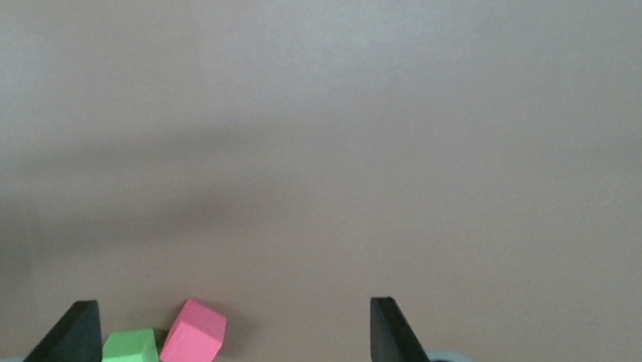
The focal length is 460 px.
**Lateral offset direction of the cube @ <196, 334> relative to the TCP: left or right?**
left

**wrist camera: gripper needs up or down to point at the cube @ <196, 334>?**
down

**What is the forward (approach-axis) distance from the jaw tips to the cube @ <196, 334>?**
0.377 m

